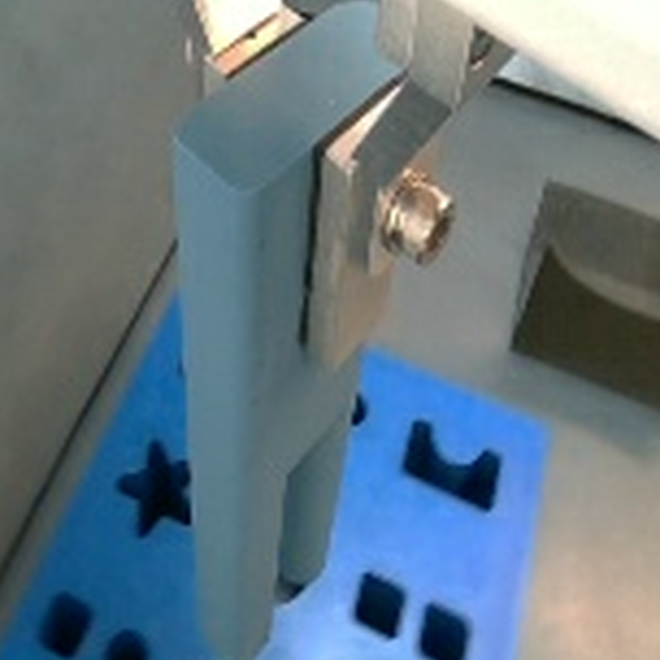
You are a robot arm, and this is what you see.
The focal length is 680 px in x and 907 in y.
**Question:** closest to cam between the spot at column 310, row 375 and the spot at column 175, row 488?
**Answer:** the spot at column 310, row 375

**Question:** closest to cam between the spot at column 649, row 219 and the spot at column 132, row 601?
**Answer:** the spot at column 132, row 601

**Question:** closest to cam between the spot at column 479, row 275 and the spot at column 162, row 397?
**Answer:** the spot at column 162, row 397

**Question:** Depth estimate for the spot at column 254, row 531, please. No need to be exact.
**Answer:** 175 mm

